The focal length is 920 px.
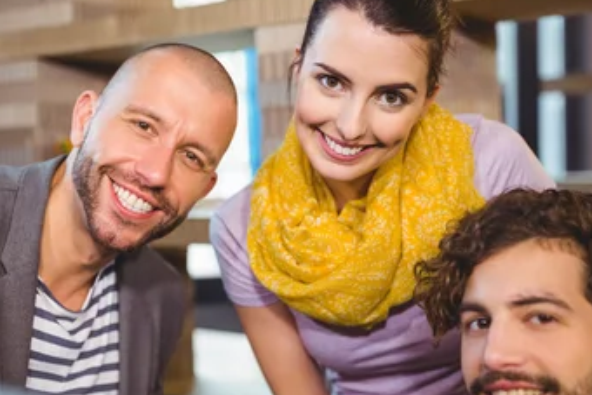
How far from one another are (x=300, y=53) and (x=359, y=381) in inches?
21.5

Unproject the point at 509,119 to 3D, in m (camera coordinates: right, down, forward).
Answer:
(1.14, -0.42, 4.88)

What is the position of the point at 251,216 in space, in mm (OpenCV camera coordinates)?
(-70, 30, 1445)

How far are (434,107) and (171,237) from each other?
66 cm

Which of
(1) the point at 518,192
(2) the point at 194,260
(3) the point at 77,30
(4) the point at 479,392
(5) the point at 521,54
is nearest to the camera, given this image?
(4) the point at 479,392

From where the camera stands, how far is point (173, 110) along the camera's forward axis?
1323 millimetres

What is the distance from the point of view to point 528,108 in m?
4.87

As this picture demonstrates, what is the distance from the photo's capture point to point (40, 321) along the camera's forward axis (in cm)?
136

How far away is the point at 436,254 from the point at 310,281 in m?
0.19

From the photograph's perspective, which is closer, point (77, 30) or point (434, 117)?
point (434, 117)

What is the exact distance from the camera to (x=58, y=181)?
4.78 ft

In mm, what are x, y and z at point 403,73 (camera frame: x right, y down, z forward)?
(143, -165, 1223)

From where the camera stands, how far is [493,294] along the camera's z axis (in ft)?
3.35

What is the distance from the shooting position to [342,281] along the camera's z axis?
1.31 metres

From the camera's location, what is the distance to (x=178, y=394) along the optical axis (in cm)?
227

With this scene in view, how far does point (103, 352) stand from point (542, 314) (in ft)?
2.40

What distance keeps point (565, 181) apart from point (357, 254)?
221 cm

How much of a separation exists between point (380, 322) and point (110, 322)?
1.40 ft

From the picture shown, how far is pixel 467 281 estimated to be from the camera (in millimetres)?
1086

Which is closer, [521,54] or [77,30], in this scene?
[77,30]

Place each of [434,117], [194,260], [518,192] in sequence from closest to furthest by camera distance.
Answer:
[518,192], [434,117], [194,260]

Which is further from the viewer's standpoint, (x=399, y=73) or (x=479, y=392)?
(x=399, y=73)

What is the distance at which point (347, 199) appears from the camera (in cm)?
142
